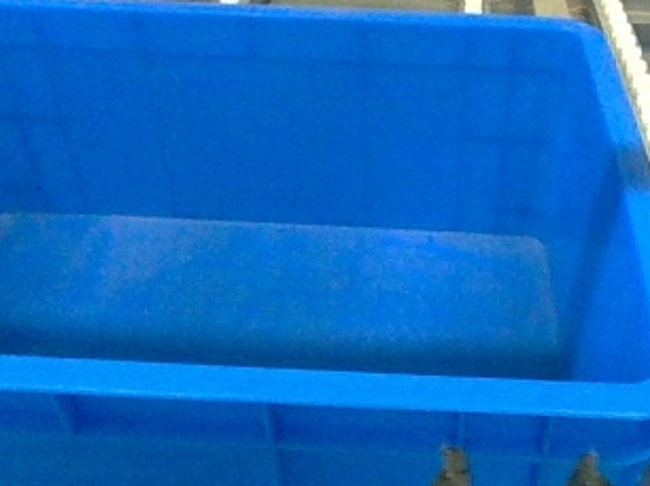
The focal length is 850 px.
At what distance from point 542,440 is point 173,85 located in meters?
0.38

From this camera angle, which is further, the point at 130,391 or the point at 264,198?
the point at 264,198

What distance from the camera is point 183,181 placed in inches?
24.05

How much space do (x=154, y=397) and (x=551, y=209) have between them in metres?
0.36

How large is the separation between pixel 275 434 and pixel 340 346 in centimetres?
24.1

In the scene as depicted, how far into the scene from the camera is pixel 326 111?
0.56 m

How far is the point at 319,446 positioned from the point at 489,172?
1.076ft

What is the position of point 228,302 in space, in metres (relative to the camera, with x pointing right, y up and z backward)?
(-0.061, -0.040, -0.563)

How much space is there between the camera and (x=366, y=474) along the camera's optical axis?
295mm

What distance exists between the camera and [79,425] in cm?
29.6

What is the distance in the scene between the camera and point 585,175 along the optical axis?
0.46 meters

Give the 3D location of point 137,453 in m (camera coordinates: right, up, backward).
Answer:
(-0.064, -0.073, -0.302)

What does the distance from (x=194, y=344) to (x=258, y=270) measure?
0.07 metres

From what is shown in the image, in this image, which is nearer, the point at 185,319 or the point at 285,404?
the point at 285,404

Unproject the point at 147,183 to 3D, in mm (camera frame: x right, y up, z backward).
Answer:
(-121, 39, -616)

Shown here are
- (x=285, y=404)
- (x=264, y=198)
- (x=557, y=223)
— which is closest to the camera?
(x=285, y=404)

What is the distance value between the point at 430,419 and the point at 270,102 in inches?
13.29

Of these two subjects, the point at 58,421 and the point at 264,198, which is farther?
the point at 264,198

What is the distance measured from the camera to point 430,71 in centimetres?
53.6

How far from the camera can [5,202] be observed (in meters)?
0.64

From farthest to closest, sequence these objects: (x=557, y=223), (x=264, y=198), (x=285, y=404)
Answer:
1. (x=264, y=198)
2. (x=557, y=223)
3. (x=285, y=404)

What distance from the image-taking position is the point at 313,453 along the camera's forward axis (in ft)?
0.95

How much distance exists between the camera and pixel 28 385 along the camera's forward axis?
279mm
